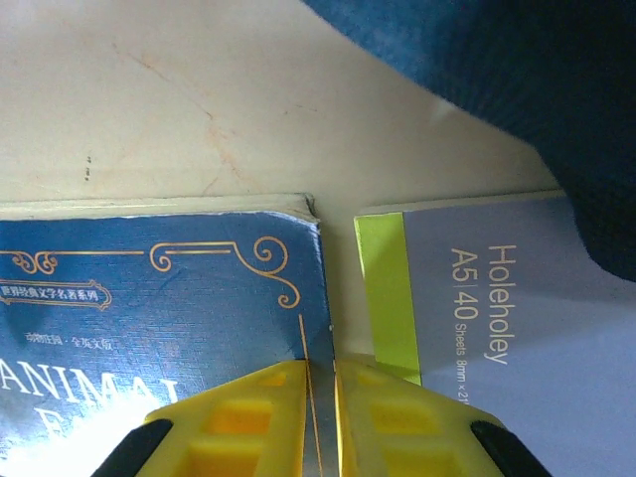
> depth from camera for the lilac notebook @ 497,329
~81 mm
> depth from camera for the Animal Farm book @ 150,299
~92 mm
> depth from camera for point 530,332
~80 mm
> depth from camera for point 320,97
~74 mm
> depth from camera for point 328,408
~93 mm
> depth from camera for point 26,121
~95 mm
